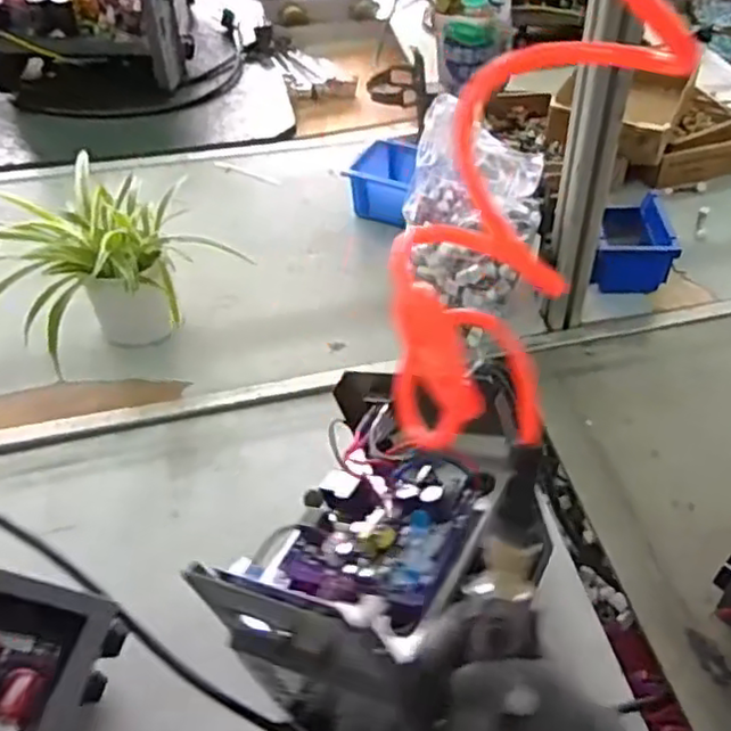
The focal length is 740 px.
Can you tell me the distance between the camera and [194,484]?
76.3cm

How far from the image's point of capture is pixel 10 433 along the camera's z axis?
0.830m

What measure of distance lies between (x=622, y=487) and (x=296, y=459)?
0.336 metres

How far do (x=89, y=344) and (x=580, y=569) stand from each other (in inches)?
24.54

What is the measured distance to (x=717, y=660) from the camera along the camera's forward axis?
0.575 meters

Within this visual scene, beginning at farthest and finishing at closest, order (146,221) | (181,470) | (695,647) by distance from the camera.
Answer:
(146,221)
(181,470)
(695,647)

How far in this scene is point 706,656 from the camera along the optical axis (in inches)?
22.77

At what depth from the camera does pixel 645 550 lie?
2.187ft

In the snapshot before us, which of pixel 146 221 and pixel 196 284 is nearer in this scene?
pixel 146 221

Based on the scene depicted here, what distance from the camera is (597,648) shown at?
1.971ft

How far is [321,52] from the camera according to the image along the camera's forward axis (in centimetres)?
166.3

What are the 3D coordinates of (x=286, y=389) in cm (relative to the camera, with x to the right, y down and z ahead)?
(-8.2, 3.0, 83.2)

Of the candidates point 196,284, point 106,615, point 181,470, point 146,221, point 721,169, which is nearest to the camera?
point 106,615

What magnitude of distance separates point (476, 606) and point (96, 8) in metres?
1.229

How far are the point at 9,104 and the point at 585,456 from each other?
1.131 meters

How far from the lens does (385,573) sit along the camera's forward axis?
18.96 inches

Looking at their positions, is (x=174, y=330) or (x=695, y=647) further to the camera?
(x=174, y=330)

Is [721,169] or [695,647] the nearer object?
[695,647]

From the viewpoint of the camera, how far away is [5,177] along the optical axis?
1.189 meters

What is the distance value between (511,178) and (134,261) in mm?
413

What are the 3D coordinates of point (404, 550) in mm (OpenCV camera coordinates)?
(29, 128, 496)

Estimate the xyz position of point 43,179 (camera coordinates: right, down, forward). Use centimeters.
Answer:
(-46.7, -27.1, 120.2)

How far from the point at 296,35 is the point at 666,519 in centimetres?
136.4
